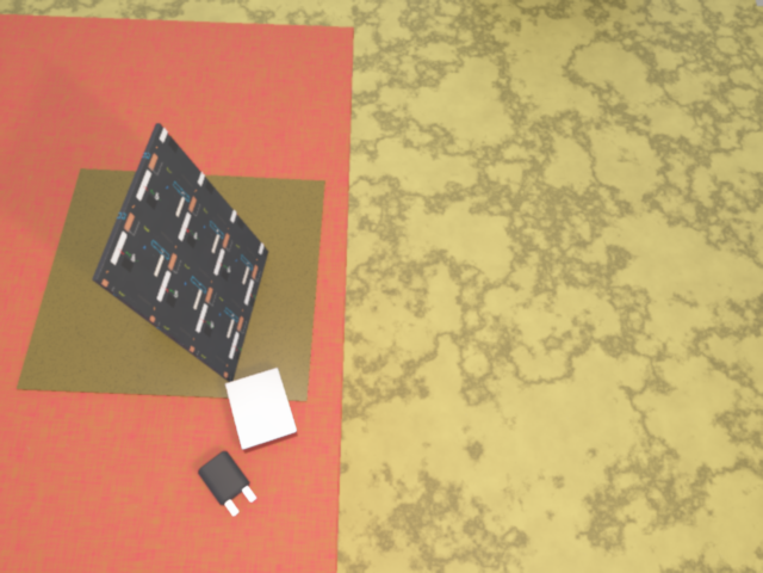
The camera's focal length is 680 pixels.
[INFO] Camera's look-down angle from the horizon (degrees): 62
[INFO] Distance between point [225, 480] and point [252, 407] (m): 0.081
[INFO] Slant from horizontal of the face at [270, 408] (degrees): 0
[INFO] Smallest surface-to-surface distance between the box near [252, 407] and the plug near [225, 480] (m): 0.013
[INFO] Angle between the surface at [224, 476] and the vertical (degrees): 90
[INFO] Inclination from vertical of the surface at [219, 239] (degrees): 21
